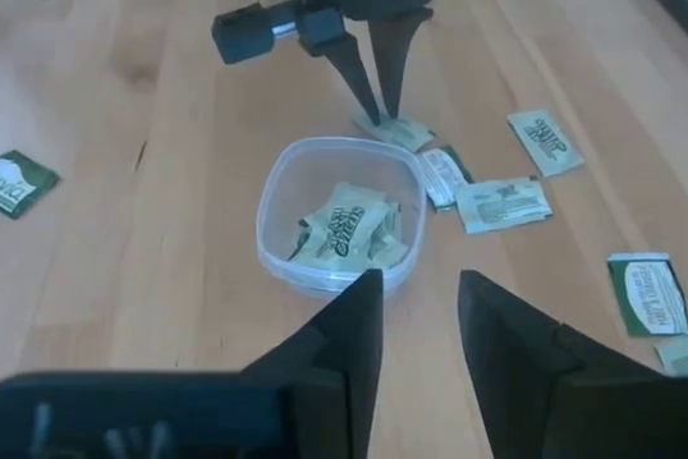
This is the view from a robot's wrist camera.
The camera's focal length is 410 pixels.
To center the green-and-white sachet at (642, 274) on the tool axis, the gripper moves 15 cm to the right and 6 cm down.
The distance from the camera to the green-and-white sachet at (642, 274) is 25 cm.
